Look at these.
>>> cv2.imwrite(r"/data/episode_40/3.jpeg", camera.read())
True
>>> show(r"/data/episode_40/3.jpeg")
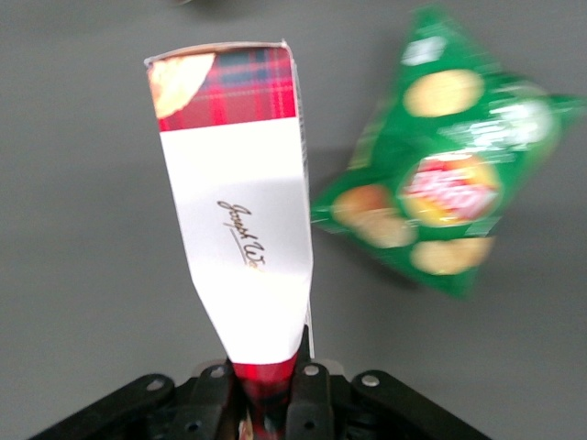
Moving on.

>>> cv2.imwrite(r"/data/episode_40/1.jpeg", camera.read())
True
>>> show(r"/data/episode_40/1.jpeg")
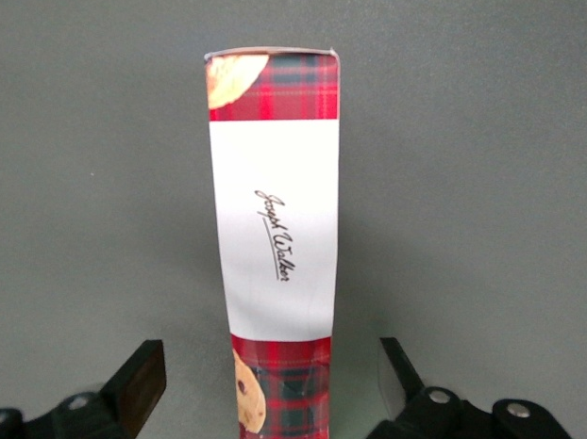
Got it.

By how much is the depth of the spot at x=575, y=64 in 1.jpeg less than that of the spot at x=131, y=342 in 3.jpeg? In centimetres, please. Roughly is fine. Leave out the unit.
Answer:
26
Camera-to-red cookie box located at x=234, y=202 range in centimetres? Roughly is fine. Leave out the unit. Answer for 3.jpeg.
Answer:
11
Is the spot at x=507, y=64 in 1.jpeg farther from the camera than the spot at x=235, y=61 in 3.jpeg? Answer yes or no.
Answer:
yes
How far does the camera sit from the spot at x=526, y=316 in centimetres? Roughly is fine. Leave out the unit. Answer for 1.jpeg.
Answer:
21
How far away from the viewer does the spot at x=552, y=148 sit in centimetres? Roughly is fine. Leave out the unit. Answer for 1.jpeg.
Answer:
18
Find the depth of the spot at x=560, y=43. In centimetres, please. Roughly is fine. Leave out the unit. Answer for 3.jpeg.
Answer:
30
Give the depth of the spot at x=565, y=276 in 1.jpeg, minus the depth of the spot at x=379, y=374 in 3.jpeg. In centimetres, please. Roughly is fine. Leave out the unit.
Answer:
9
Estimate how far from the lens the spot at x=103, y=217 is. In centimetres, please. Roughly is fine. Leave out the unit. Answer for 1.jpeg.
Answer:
22
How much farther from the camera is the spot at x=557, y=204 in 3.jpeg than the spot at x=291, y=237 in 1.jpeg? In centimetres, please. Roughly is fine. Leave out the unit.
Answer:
22
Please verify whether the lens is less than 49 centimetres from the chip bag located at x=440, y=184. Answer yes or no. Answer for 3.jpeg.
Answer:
yes
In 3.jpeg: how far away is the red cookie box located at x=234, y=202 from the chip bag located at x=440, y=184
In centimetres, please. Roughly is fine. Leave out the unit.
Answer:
21
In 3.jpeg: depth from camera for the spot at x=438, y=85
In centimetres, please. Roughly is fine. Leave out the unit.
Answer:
26
